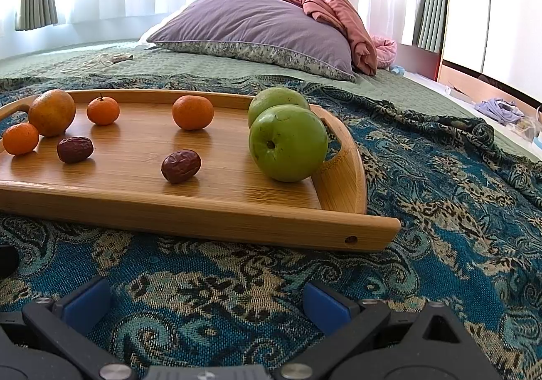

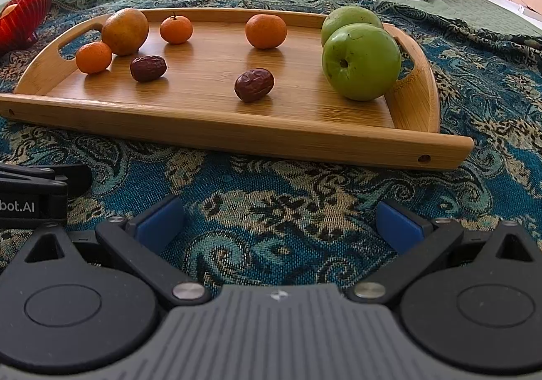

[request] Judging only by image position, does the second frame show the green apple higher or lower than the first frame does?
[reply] higher
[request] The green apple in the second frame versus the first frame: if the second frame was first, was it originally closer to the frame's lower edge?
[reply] no
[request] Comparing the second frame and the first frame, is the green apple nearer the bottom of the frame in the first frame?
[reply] yes
